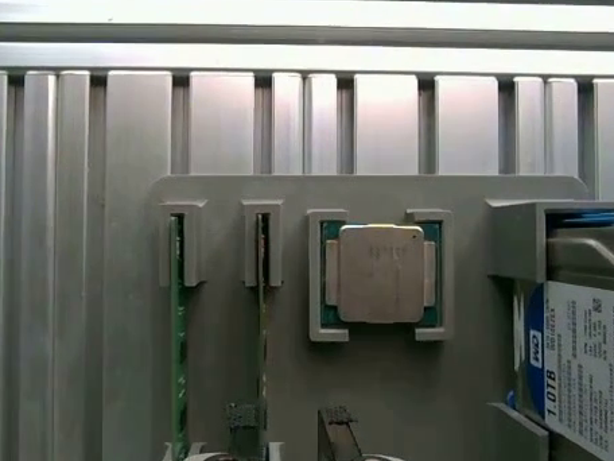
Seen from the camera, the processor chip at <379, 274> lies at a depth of twenty-four centimetres.
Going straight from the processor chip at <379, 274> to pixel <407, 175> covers five centimetres.
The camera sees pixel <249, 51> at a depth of twenty-six centimetres.
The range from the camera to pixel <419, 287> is twenty-four centimetres.
